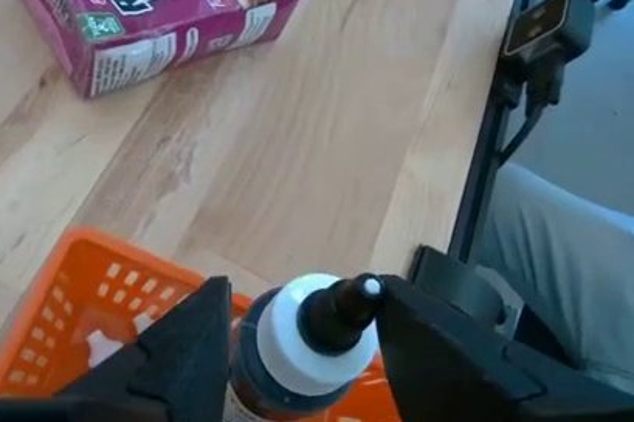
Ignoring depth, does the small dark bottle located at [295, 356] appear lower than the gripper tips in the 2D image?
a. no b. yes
b
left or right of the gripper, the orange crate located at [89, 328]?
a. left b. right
a
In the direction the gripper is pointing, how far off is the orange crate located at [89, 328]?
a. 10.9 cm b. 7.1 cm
b
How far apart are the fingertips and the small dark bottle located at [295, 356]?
1.4 cm
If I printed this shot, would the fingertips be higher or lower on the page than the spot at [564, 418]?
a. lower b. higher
b
